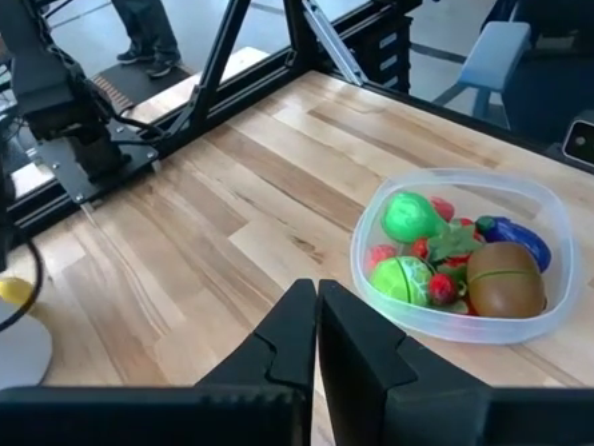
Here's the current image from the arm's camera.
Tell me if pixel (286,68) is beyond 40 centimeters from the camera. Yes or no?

yes

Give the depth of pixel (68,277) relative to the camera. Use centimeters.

Its depth is about 49.8 centimeters.

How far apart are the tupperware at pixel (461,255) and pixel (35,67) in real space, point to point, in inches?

Roughly 19.2 inches.

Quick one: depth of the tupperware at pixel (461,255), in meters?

Its depth is about 0.361 meters.

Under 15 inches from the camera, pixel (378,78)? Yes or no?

no

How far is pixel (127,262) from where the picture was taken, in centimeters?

49.7 centimeters from the camera.

